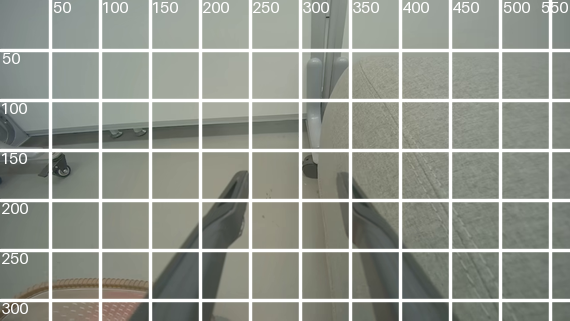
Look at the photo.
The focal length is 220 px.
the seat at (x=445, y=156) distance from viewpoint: 14 cm
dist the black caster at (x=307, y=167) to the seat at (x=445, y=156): 41 cm
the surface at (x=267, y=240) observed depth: 45 cm
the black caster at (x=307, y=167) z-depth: 55 cm
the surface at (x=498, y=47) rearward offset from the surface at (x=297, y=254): 9 cm
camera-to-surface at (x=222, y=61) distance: 55 cm
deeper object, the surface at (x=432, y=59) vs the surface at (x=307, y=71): the surface at (x=307, y=71)
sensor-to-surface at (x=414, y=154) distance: 15 cm
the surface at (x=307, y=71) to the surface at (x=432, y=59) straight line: 37 cm
